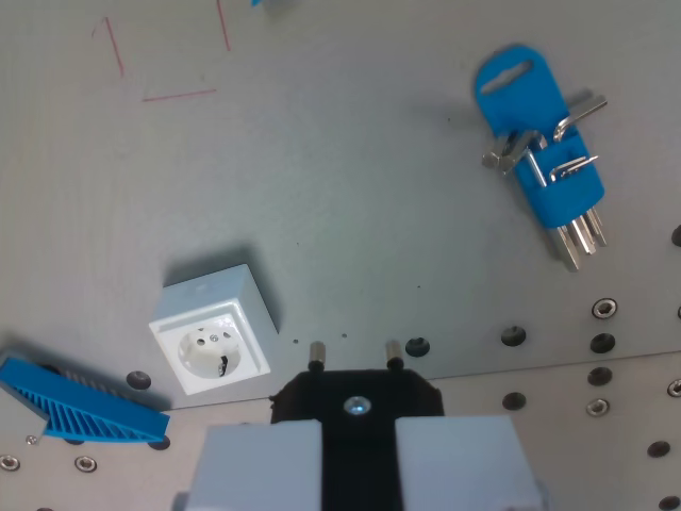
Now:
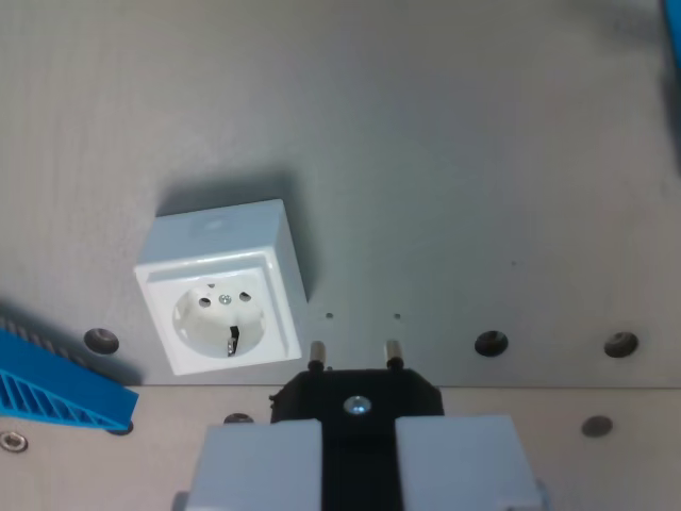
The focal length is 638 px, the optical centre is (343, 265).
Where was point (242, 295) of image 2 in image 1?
[224, 334]
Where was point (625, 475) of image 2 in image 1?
[551, 438]
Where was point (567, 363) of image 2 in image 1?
[479, 354]
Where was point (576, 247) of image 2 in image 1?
[460, 269]
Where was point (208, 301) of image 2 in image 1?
[202, 341]
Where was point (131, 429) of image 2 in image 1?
[168, 443]
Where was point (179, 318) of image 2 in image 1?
[183, 354]
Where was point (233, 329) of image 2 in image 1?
[223, 358]
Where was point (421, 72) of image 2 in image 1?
[323, 169]
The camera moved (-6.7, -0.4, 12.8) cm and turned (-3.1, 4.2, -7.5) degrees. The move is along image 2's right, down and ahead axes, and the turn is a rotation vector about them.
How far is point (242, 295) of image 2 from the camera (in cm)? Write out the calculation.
Same point in image 1: (224, 334)
Lens distortion: small
With the camera's turn undone = (224, 334) rotated by (3.1, -4.2, 7.5) degrees = (170, 281)
Shift in x = 170 - 242 = -72 px
Pixels from centre = 170 - 343 = -173 px
Depth = (focal length · move right - pixels from centre · move ahead) / shift = (638 · (-6.7) - (-173) · 12.8) / (-72) = (-4274.6 - (-2214.4)) / (-72) = -2060.2 / (-72) = 28.6 cm
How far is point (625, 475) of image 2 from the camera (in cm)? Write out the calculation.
Same point in image 1: (551, 438)
Lens distortion: small
With the camera's turn undone = (551, 438) rotated by (3.1, -4.2, 7.5) degrees = (477, 420)
Shift in x = 477 - 625 = -148 px
Pixels from centre = 477 - 343 = 134 px
Depth = (focal length · move right - pixels from centre · move ahead) / shift = (638 · (-6.7) - 134 · 12.8) / (-148) = (-4274.6 - 1715.2) / (-148) = -5989.8 / (-148) = 40.5 cm
